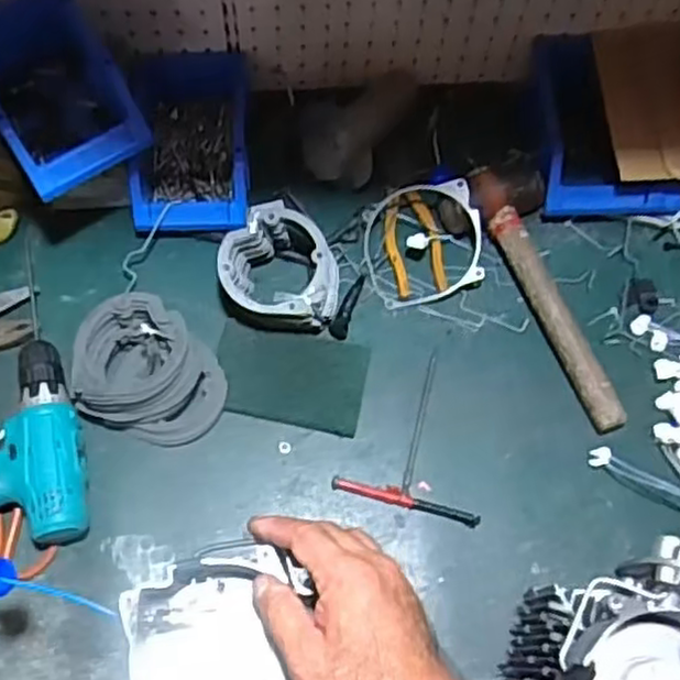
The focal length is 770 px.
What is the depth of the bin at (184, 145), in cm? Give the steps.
Opposite edges: (188, 52), (188, 233)
True size ≈ 18.9 cm
Size in pixels = 233 − 52 = 181 px
Distance from the camera = focal length × true size ÷ size in pixels = 770 × 18.9 ÷ 181 = 80.4 cm
